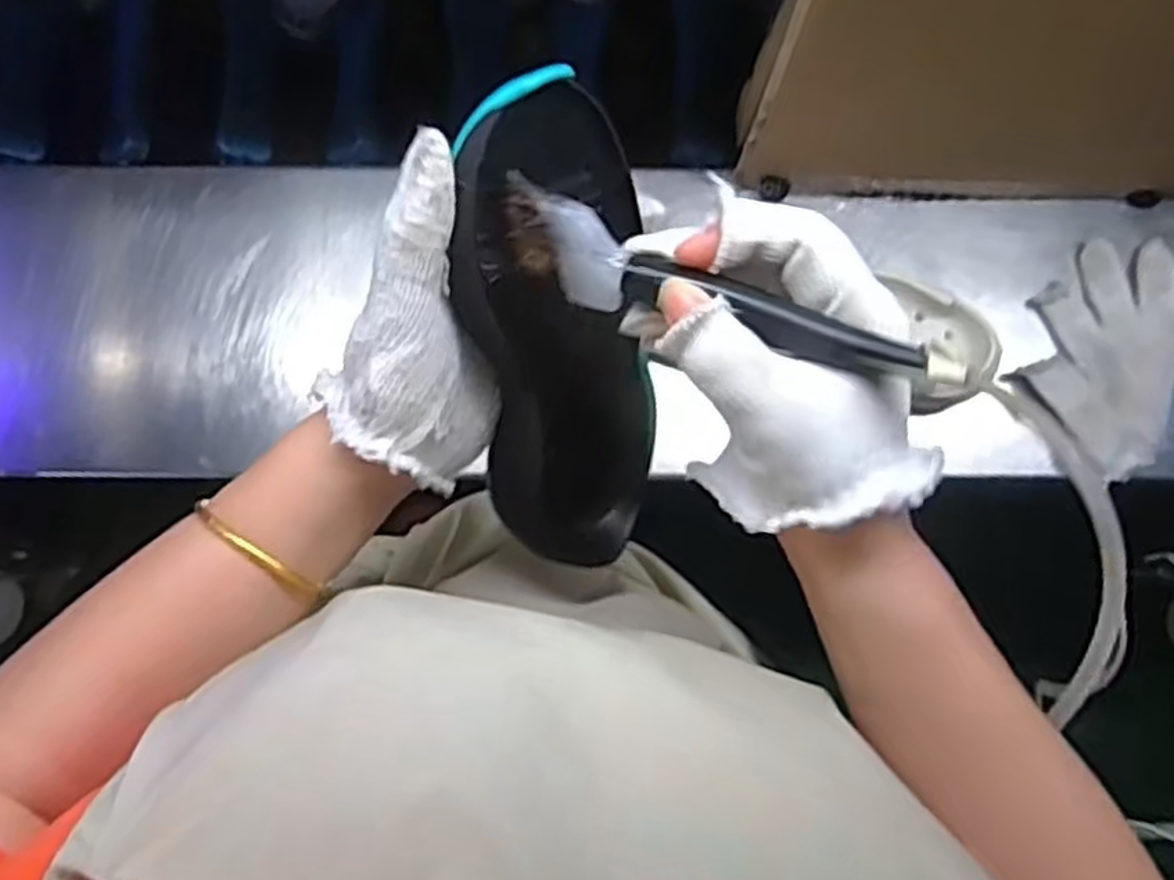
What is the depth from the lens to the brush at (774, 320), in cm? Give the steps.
Edge pixels: (506, 193), (961, 385)
Actual span parallel to the image plane ~ 16.7 cm
Span in the image = sqrt((961 - 506)**2 + (385 - 193)**2) = 494 px
Focal length ~ 920 px
Depth = focal length * actual span / span in the image = 920 * 16.7 / 494 = 31.1 cm
